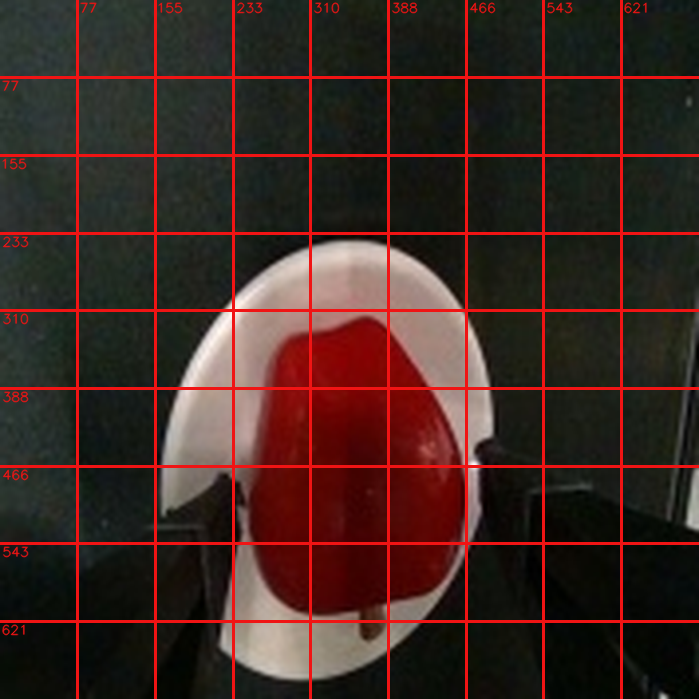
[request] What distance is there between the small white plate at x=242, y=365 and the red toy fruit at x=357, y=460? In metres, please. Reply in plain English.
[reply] Taking depth into account, the small white plate at x=242, y=365 and the red toy fruit at x=357, y=460 are 0.038 m apart.
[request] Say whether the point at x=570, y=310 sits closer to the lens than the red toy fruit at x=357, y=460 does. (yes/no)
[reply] No
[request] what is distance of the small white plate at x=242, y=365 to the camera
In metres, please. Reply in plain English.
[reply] The depth of the small white plate at x=242, y=365 is 0.155 m.
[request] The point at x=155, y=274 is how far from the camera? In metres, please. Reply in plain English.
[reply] The picture puts the point at x=155, y=274 at a depth of 0.152 m.
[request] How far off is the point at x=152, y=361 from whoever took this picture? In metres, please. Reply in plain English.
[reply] The camera sees the point at x=152, y=361 at a depth of 0.156 m.
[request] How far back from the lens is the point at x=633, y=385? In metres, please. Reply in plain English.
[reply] The picture puts the point at x=633, y=385 at a depth of 0.226 m.
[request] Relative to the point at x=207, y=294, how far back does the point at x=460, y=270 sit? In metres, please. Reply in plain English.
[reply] Relative to the point at x=207, y=294, the point at x=460, y=270 is further back by 0.028 m.
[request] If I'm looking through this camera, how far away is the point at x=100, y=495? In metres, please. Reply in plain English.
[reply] From the lens, the point at x=100, y=495 is about 0.157 m away.
